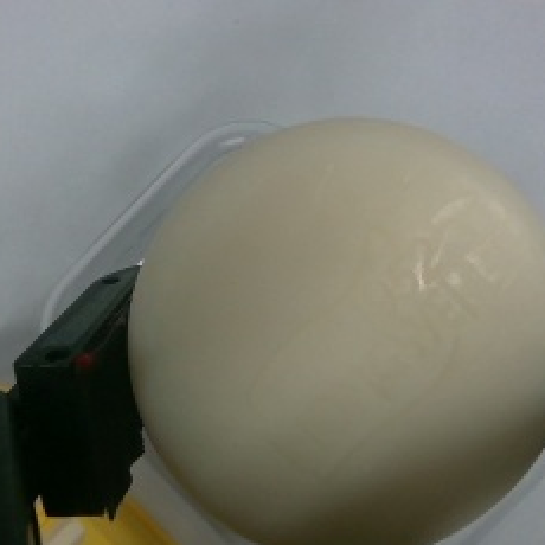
The span of the smooth cream ball at [354, 323] from edge to edge is 6.5 cm.
